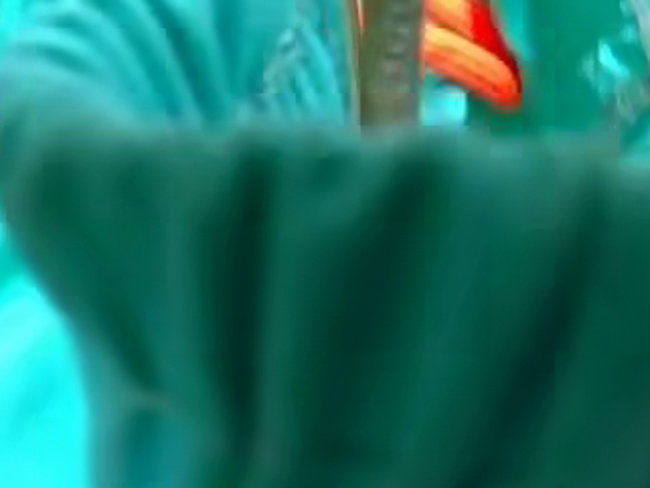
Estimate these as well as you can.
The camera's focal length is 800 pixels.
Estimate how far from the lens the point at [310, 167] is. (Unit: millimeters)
The point at [310, 167] sits about 99 mm away.
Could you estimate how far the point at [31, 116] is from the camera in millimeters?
I'd say 96 mm.
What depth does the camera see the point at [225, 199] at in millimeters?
Looks like 94 mm.
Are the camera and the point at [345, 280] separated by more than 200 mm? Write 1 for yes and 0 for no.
0
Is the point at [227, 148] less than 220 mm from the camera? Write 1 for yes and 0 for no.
1
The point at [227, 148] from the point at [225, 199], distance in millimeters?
Around 6 mm, point to point.
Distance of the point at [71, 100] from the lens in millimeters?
It's about 99 mm away.
